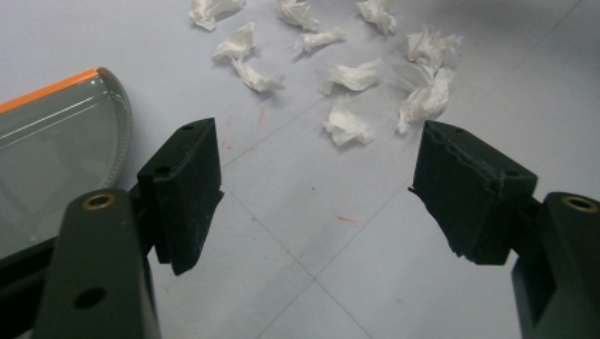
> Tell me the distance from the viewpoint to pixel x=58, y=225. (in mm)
It's about 175 millimetres away.
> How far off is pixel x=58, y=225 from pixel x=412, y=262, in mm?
Approximately 206 millimetres.
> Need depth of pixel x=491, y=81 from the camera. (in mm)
279 millimetres.
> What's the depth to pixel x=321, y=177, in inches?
Somewhere near 8.2 inches.
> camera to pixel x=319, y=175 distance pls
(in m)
Its depth is about 0.209 metres.
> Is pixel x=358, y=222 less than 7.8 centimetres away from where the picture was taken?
no
